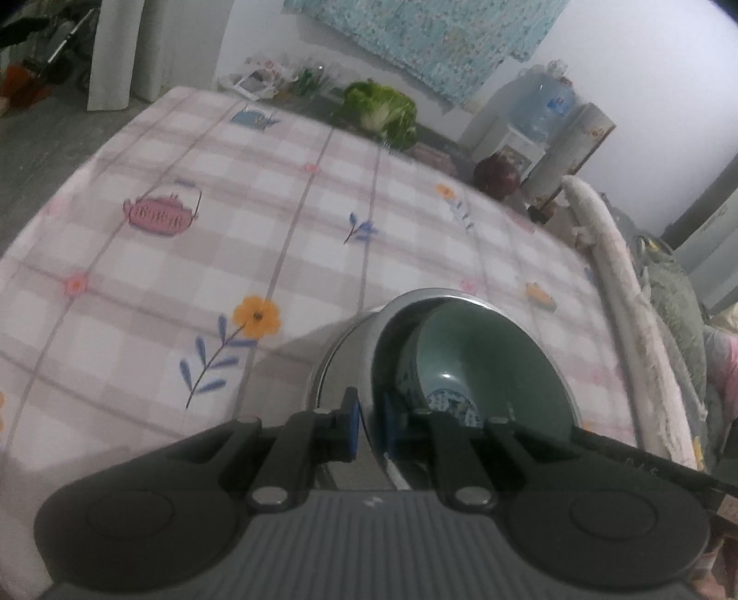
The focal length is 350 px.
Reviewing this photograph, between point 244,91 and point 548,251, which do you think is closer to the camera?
point 548,251

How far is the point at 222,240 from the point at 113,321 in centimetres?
11.6

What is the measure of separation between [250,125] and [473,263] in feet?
1.107

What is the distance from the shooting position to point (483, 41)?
1.392 meters

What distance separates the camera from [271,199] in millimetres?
318

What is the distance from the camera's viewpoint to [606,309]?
0.530 meters

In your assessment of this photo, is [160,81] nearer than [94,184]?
No

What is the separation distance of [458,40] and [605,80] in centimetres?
92.8

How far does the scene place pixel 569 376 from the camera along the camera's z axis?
365 mm

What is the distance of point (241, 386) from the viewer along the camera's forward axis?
0.211 m

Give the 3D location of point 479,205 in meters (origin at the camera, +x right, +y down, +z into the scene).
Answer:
(0.170, -0.173, 0.504)

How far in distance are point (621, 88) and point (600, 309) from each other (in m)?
1.954

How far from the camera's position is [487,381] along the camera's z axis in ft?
0.739

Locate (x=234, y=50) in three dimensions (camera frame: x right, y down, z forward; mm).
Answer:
(-686, -1317, 1230)

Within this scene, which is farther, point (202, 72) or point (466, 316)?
point (202, 72)

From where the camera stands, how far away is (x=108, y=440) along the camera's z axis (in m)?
0.151

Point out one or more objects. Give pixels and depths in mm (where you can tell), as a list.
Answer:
- green cabbage [383, 109]: 565 mm
- checked tablecloth [277, 240]: 293 mm
- steel bowl [365, 365]
- water dispenser [540, 111]
- green ceramic bowl [485, 365]: 227 mm

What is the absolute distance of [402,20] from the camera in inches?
53.83
